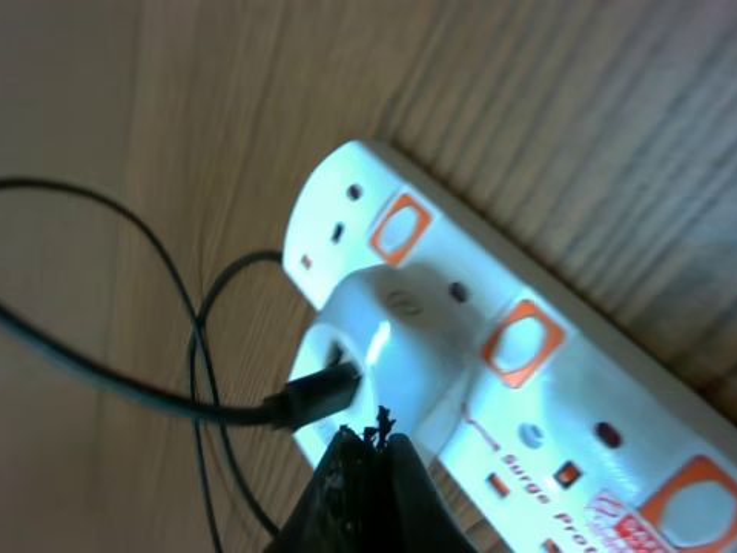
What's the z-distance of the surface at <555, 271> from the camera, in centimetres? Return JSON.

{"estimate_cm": 15.3}

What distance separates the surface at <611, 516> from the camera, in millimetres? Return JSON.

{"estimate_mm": 122}

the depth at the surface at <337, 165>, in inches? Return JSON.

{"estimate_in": 7.3}

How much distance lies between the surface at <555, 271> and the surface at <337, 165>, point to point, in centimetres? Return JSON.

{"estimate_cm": 8.6}

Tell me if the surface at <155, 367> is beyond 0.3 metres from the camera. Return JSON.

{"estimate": true}

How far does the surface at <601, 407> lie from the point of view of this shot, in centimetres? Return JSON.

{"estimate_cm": 12.3}

